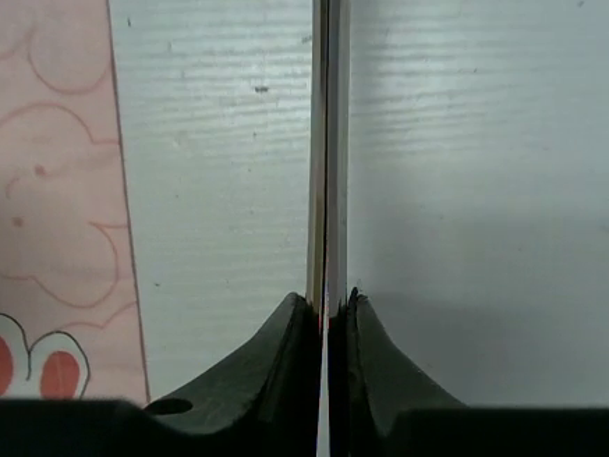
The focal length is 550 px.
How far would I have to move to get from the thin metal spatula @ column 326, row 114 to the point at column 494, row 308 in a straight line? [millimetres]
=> 85 millimetres
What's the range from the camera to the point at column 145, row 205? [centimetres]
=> 19.7 centimetres
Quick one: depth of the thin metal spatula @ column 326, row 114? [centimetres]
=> 18.1 centimetres
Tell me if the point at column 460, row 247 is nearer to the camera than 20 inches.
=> yes
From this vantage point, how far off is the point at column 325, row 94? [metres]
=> 0.181 metres
